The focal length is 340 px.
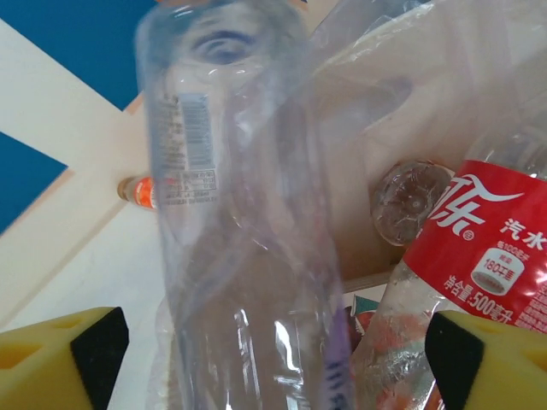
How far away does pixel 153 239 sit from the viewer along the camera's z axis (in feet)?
1.87

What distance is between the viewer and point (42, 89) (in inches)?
17.62

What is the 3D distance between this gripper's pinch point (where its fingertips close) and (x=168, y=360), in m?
0.44

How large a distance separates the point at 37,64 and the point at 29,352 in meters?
0.48

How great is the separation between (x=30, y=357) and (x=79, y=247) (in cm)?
66.0

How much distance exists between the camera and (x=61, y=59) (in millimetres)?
439

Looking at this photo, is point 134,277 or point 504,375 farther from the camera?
point 134,277

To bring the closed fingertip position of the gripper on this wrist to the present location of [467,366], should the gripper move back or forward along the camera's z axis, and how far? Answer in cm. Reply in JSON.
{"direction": "back", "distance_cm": 1.8}

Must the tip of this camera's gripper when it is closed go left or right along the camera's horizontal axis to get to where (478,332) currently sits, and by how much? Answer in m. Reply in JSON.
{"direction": "right", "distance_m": 0.046}

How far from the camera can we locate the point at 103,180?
58.5 centimetres

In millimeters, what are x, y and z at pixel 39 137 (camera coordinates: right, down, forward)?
(-337, -98, 483)

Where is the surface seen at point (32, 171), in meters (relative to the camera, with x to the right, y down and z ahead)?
(-0.365, -0.051, 0.506)

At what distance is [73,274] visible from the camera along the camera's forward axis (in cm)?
62.3

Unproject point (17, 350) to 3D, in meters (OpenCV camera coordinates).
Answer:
(-0.055, 0.031, 0.072)

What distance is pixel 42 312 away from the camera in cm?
61.8

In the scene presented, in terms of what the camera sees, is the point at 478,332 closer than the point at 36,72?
Yes

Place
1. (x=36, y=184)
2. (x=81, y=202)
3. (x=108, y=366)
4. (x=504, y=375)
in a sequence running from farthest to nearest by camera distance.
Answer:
(x=81, y=202) > (x=36, y=184) > (x=108, y=366) > (x=504, y=375)

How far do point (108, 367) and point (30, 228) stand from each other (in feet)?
1.96

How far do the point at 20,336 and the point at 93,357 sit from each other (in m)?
0.02

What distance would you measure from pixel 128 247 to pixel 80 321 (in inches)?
21.61

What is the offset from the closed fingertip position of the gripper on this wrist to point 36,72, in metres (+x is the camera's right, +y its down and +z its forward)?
(-0.308, -0.207, 0.338)

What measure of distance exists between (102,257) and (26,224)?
131 mm

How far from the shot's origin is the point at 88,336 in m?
0.08

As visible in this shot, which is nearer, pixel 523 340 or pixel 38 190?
pixel 523 340

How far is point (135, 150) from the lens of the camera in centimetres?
58.5

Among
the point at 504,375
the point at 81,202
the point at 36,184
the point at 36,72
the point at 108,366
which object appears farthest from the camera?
the point at 81,202

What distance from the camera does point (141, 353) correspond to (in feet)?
1.61
